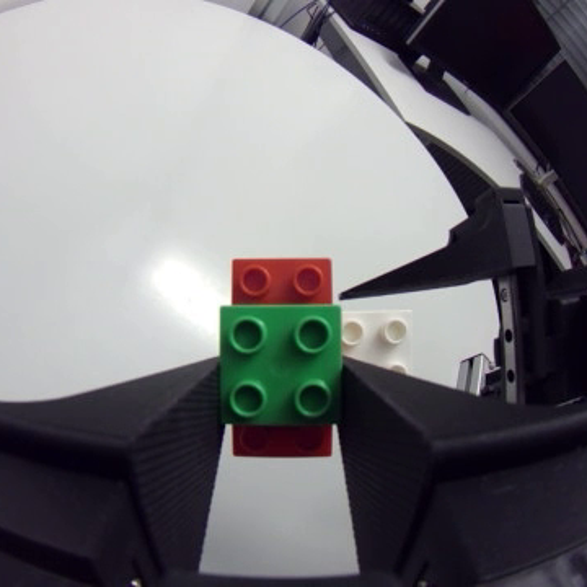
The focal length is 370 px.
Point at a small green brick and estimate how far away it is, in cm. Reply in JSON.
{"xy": [279, 339], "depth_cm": 9.8}
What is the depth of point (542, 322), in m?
0.132
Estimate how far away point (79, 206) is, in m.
0.300
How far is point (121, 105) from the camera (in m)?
0.383
